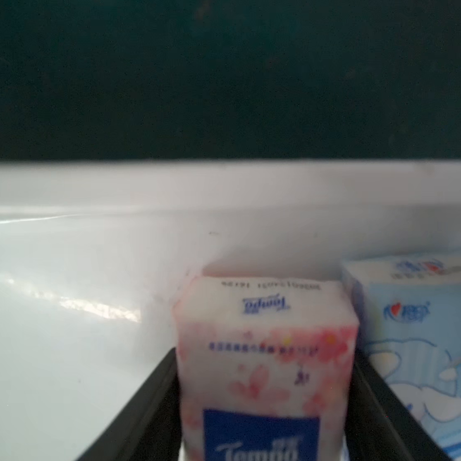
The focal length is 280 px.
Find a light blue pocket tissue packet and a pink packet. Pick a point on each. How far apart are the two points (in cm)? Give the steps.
Light blue pocket tissue packet: at (429, 301), depth ≈ 8.5 cm
Pink packet: at (267, 334), depth ≈ 7.2 cm
Difference in the image plane ≈ 5.0 cm
Depth difference = 8.5 - 7.2 = 1.3 cm
Distance = √(difference in the image plane² + depth difference²) = √(5.0² + 1.3²) = 5.2 cm
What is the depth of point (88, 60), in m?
0.090
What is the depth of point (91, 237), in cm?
9.5
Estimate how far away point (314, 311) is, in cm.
7.8
